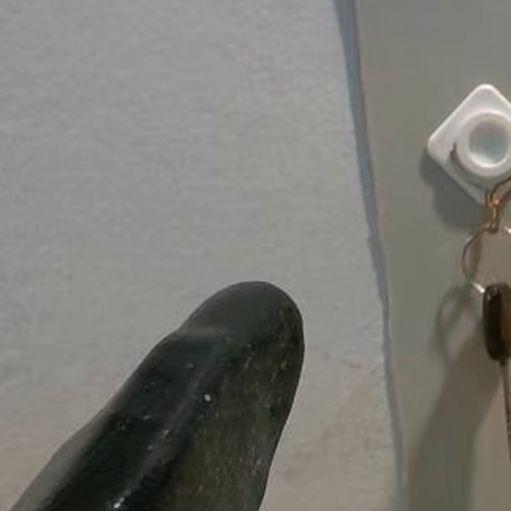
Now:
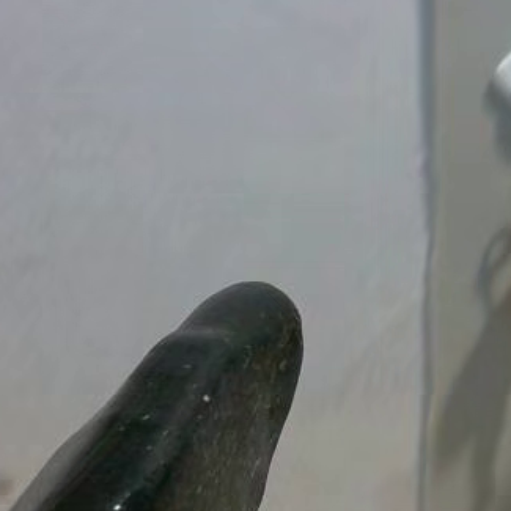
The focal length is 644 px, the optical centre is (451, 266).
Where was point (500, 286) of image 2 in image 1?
[455, 342]
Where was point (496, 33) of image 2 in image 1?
[423, 111]
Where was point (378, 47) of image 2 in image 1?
[315, 136]
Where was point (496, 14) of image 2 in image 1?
[421, 94]
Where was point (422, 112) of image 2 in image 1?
[363, 190]
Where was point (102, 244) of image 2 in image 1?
[77, 347]
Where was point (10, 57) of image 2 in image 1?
out of view
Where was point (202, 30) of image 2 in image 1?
[149, 139]
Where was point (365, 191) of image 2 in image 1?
[318, 269]
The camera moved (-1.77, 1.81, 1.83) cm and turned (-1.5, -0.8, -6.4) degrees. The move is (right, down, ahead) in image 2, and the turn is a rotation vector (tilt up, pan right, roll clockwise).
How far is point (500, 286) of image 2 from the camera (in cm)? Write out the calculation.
In image 1: (455, 342)
Lens distortion: small
Corrected for the turn = (455, 342) rotated by (1.5, 0.8, 6.4) degrees = (456, 325)
Shift in x = 456 − 500 = -44 px
Pixels from centre = 456 − 451 = 5 px
Depth = (focal length × move right − pixels from centre × move ahead) / shift = (644 × (-1.77) − 5 × 1.83) / (-44) = (-1139.88 − 9.15) / (-44) = -1149.03 / (-44) = 26.1 cm
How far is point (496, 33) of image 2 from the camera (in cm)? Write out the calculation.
In image 1: (423, 111)
Lens distortion: small
Corrected for the turn = (423, 111) rotated by (1.5, 0.8, 6.4) degrees = (450, 91)
Shift in y = 91 − 33 = 58 px
Pixels from centre = 91 − 266 = -175 px
Depth = (focal length × move down − pixels from centre × move ahead) / shift = (644 × 1.81 − (-175) × 1.83) / 58 = (1165.64 − (-320.25)) / 58 = 1485.89 / 58 = 25.6 cm
